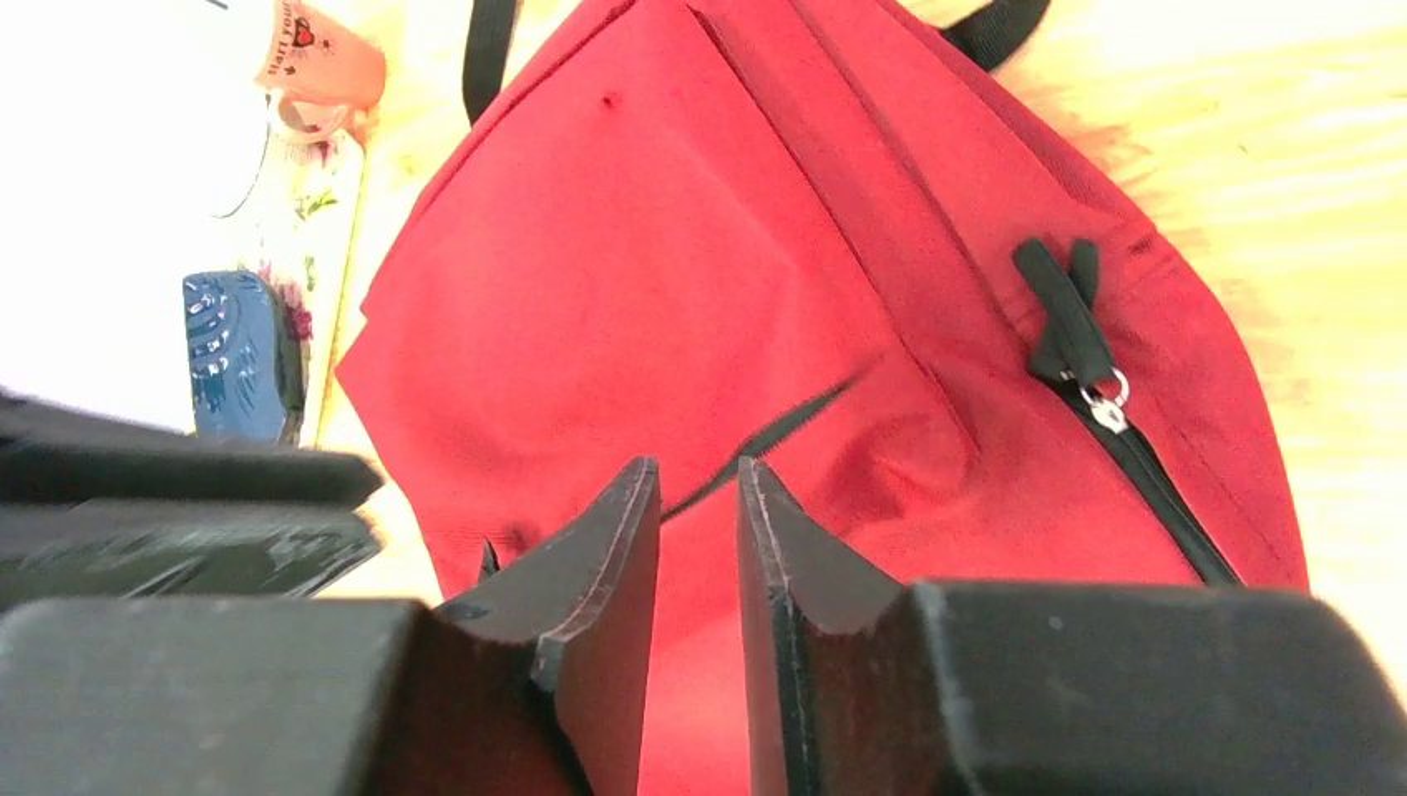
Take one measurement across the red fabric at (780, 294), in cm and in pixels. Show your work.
Actual size ≈ 32.6 cm
Opposite edges: (368, 297), (1208, 292)
Apparent size = √((1208 − 368)² + (297 − 292)²) = 840 px
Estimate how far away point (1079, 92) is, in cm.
26.9
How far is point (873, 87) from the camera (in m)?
0.230
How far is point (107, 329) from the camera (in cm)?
63.0
